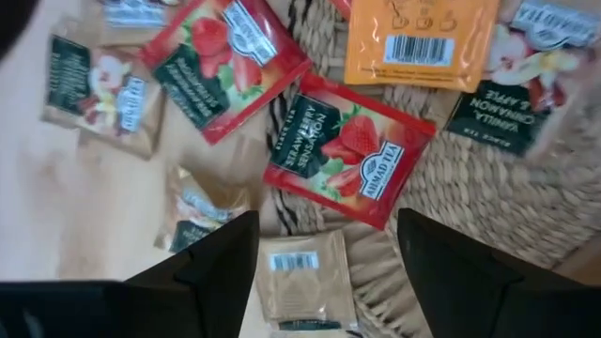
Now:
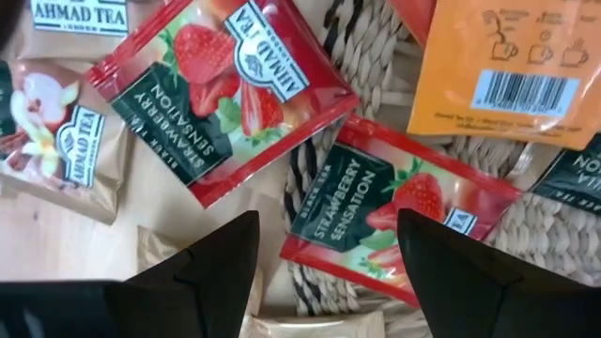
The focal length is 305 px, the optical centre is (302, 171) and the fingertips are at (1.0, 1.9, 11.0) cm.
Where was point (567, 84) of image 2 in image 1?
[447, 42]
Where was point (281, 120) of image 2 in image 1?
[261, 79]
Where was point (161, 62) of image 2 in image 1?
[184, 43]
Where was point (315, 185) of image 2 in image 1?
[285, 125]
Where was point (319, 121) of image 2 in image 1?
[286, 79]
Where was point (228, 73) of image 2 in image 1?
[225, 48]
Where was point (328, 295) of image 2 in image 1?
[302, 219]
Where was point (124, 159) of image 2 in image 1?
[159, 112]
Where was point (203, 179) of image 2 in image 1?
[211, 125]
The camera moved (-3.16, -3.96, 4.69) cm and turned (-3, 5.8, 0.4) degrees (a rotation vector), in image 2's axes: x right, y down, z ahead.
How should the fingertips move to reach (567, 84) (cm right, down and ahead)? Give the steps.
Same point in image 1: (447, 42)
Lens distortion: small
Corrected for the turn = (447, 42) rotated by (3, -5.8, -0.4) degrees = (413, 28)
Shift in x = 413 - 567 = -154 px
Pixels from centre = 413 - 302 = 111 px
Depth = (focal length * move right - pixels from centre * move ahead) / shift = (305 * (-3.16) - 111 * 4.69) / (-154) = (-963.8 - 520.59) / (-154) = -1484.39 / (-154) = 9.6 cm
Right of the camera ~ 8.5 cm
Down from the camera ~ -2.8 cm
Offset = (right, down, depth) - fingertips = (8.5, -2.8, 9.6) - (1.0, 1.9, 11.0) = (7.5, -4.7, -1.4) cm
Would the fingertips close on that exact spot? no
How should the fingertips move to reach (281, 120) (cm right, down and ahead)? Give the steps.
Same point in image 1: (261, 79)
Lens distortion: small
Corrected for the turn = (261, 79) rotated by (3, -5.8, -0.4) degrees = (227, 60)
Shift in y = 60 - 120 = -60 px
Pixels from centre = 60 - 171 = -111 px
Depth = (focal length * move down - pixels from centre * move ahead) / shift = (305 * (-3.96) - (-111) * 4.69) / (-60) = (-1207.8 - (-520.59)) / (-60) = -687.21 / (-60) = 11.5 cm
Right of the camera = (x - centre x) * depth / focal length = (281 - 302) * 11.5 / 305 = -0.8 cm
Down from the camera = (y - centre y) * depth / focal length = (120 - 171) * 11.5 / 305 = -1.9 cm
Offset = (right, down, depth) - fingertips = (-0.8, -1.9, 11.5) - (1.0, 1.9, 11.0) = (-1.8, -3.8, 0.5) cm
Would the fingertips close on that exact spot? no
